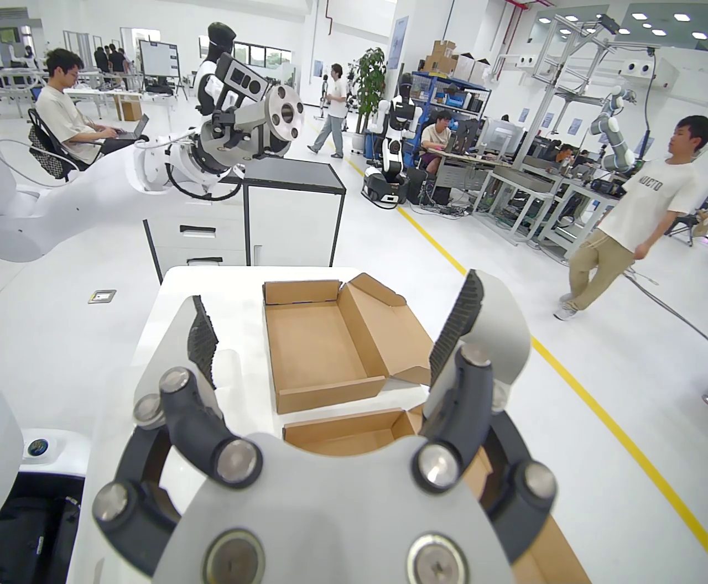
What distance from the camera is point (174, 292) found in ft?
2.27

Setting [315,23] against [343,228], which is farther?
[315,23]

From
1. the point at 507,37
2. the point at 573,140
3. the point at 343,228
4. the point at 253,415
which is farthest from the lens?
the point at 507,37

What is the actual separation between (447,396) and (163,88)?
630.4 centimetres

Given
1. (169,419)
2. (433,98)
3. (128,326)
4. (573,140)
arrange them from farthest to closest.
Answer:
1. (573,140)
2. (433,98)
3. (128,326)
4. (169,419)

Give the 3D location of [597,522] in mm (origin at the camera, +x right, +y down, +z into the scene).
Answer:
(1119, 1033, 994)

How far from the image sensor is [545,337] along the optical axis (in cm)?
195.1

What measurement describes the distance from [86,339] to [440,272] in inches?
99.27

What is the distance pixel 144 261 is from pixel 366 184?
2.67 meters

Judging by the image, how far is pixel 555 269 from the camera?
2.98m

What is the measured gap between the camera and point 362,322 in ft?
2.12

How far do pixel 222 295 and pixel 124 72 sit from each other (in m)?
6.24

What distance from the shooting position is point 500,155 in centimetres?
381.2

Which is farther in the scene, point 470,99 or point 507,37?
point 507,37

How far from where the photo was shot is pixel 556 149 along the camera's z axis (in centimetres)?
388.9

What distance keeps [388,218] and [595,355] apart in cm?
231.7

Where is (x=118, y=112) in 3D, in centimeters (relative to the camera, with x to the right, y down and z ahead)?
(-355.0, -275.1, 411.6)

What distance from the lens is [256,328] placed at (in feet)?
2.13

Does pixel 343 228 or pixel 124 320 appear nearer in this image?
pixel 124 320

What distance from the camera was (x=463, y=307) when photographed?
0.308 ft

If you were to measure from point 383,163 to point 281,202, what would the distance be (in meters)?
2.76

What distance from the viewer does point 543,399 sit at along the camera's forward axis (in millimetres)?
1492

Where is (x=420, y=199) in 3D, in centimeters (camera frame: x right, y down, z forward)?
(110.9, -115.7, 365.9)
